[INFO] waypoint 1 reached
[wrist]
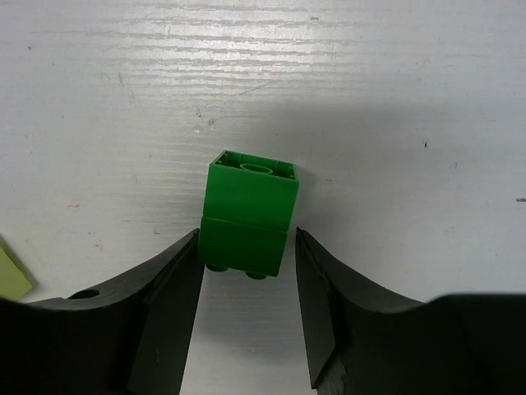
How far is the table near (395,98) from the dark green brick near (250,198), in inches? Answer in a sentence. The table near (395,98) and the dark green brick near (250,198) are 2.9 inches apart.
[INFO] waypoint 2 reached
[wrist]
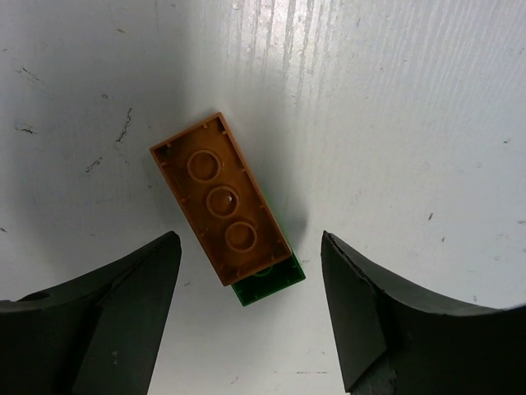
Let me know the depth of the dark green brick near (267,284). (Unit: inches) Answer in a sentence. The dark green brick near (267,284) has a depth from the camera of 5.9 inches.
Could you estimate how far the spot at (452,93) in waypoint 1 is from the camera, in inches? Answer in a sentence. Along the camera's viewing axis, the spot at (452,93) in waypoint 1 is 5.1 inches out.
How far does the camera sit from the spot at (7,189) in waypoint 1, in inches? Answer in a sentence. The spot at (7,189) in waypoint 1 is at a depth of 5.8 inches.
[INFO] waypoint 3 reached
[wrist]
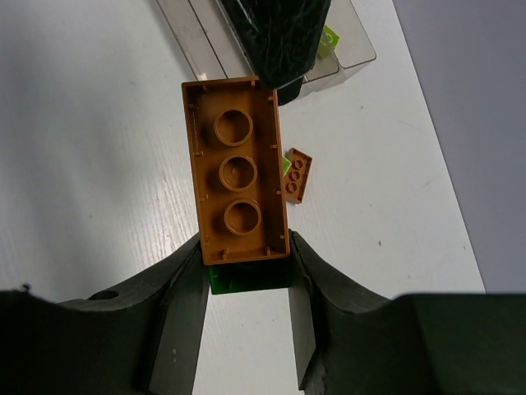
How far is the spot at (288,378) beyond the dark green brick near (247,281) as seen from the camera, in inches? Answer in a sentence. The difference in camera distance, the spot at (288,378) minus the dark green brick near (247,281), is 8.8 inches.
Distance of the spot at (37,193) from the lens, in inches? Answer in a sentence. The depth at the spot at (37,193) is 10.9 inches.
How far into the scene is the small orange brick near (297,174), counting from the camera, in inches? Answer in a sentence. The estimated depth of the small orange brick near (297,174) from the camera is 15.9 inches.
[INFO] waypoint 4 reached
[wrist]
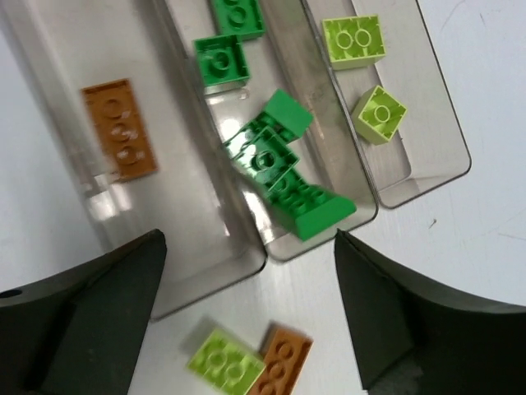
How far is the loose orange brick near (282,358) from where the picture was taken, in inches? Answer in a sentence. The camera is separated from the loose orange brick near (282,358) by 9.6 inches.
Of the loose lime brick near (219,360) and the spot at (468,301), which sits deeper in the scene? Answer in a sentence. Of the loose lime brick near (219,360) and the spot at (468,301), the one with the larger depth is the loose lime brick near (219,360).
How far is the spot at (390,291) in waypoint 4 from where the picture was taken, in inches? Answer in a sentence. The distance from the camera to the spot at (390,291) in waypoint 4 is 3.4 inches.
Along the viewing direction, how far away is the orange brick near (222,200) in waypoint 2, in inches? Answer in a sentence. In camera coordinates, the orange brick near (222,200) in waypoint 2 has a depth of 5.1 inches.
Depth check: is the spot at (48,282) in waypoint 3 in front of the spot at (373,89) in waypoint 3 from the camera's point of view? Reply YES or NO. YES
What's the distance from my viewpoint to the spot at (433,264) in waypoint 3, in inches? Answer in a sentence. The distance from the camera to the spot at (433,264) in waypoint 3 is 20.0 inches.
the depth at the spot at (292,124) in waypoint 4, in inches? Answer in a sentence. The range from the camera to the spot at (292,124) in waypoint 4 is 8.6 inches.
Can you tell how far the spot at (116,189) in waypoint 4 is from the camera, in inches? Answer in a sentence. The spot at (116,189) in waypoint 4 sits 8.8 inches from the camera.
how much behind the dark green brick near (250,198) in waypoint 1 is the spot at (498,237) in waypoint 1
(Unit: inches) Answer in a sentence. The spot at (498,237) in waypoint 1 sits deeper in the scene than the dark green brick near (250,198) in waypoint 1, by 1.3 inches.
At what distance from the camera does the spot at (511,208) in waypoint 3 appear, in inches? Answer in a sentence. Seen from the camera, the spot at (511,208) in waypoint 3 lies at a depth of 19.6 inches.
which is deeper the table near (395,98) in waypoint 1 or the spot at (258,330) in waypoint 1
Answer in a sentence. Of the two, the table near (395,98) in waypoint 1 and the spot at (258,330) in waypoint 1, the farther is the spot at (258,330) in waypoint 1.
